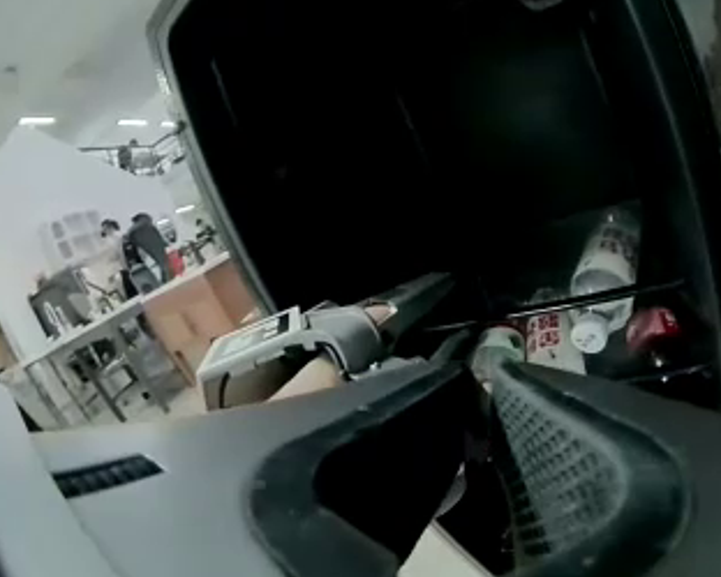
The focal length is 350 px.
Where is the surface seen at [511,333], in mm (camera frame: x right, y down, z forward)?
(215, 75, 499)

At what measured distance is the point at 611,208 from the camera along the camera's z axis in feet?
1.564

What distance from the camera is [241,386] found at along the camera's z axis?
221mm

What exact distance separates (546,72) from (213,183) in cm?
49.4

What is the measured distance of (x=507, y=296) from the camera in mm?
603

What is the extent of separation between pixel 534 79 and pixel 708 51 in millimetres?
462

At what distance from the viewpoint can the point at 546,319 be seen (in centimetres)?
46.0

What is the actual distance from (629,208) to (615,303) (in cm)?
24.1

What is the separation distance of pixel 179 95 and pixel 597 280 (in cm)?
52.9

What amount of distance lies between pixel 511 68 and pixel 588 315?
1.332 ft

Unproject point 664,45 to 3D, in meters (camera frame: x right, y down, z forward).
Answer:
(0.135, -0.107, 0.094)

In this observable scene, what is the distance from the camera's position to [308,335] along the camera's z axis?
0.702ft

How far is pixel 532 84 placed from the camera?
1.448 feet

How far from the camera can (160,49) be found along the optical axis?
1.169ft

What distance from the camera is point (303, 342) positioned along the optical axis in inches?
8.49

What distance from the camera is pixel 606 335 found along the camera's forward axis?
302mm

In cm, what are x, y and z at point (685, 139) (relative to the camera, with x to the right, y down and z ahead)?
(15.6, -6.5, 11.2)
